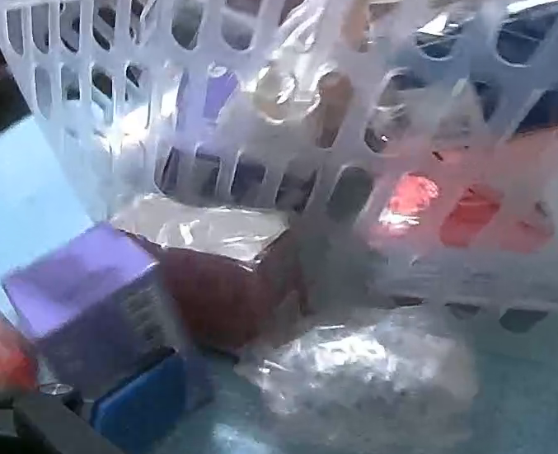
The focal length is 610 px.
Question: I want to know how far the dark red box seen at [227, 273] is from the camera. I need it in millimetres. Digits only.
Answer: 166

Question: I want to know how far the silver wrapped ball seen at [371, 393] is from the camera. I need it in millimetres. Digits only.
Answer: 135

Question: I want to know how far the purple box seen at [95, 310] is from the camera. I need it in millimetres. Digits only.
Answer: 152

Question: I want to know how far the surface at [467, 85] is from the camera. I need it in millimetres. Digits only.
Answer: 119

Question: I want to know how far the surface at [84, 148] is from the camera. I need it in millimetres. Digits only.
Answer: 211

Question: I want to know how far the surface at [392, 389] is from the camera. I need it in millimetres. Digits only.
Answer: 134

